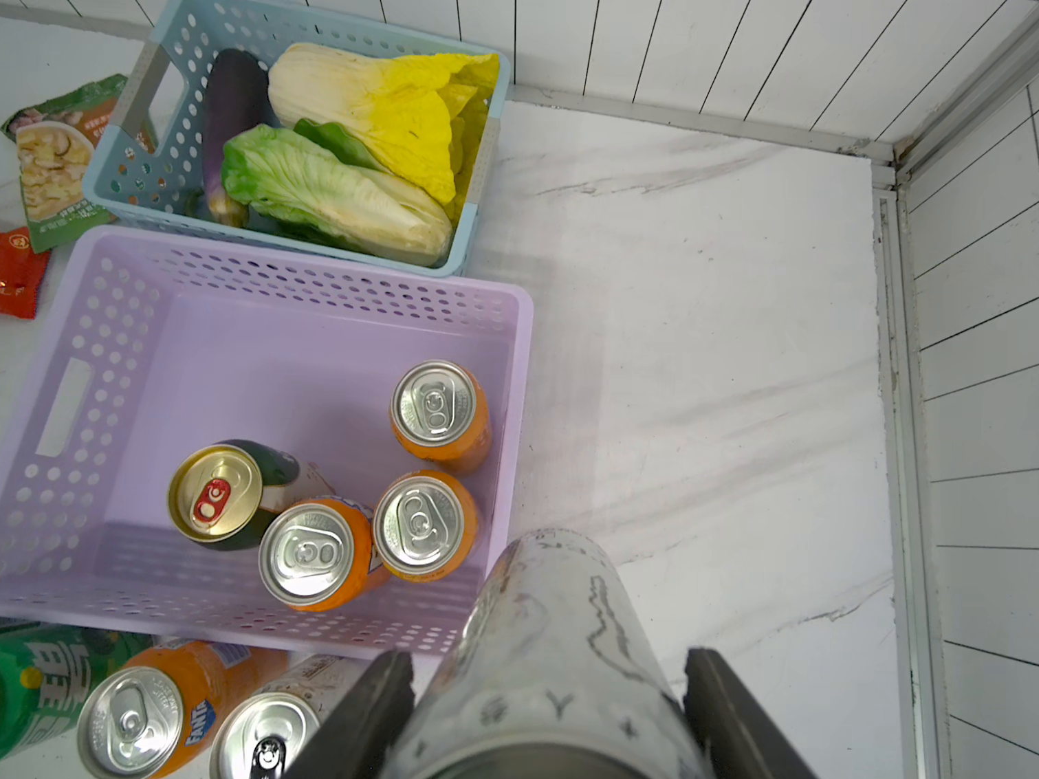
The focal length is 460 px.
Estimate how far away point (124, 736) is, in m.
0.245
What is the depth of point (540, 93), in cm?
51.7
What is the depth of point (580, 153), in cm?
48.6
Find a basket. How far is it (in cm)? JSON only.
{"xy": [121, 401], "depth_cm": 37.7}
